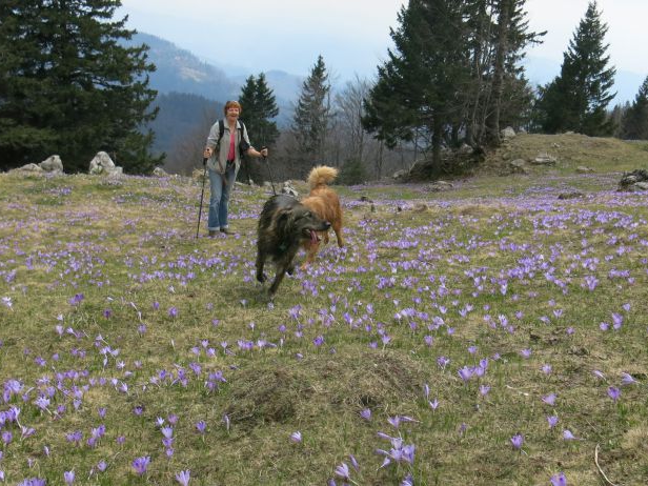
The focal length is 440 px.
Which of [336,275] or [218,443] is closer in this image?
[218,443]

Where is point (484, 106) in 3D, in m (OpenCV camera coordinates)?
(14.52, -12.32, 40.05)

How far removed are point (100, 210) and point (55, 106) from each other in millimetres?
22694

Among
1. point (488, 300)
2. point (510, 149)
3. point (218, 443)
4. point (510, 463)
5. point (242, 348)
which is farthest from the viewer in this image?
point (510, 149)

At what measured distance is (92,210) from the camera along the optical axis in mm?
19244

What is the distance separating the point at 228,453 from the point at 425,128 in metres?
48.1

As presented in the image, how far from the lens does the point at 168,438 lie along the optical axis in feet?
13.2

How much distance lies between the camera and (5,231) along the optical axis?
15.3 metres

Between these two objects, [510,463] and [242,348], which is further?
[242,348]

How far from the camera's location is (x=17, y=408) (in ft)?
14.9

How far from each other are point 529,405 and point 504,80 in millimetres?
39824

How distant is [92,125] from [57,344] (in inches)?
1492

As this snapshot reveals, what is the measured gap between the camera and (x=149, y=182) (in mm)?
26889

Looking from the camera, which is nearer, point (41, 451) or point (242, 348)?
point (41, 451)

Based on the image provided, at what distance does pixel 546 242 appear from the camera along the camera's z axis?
35.4 feet

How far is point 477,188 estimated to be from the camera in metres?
31.2

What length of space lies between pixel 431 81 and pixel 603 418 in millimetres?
40849

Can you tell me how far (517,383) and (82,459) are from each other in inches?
167

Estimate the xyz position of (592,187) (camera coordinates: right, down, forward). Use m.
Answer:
(15.30, -3.14, 25.16)

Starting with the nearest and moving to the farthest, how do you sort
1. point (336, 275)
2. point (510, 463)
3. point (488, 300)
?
point (510, 463) < point (488, 300) < point (336, 275)

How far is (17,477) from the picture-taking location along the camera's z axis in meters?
3.75

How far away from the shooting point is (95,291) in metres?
8.77

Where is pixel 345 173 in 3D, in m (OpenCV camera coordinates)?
(2.59, -8.39, 53.26)
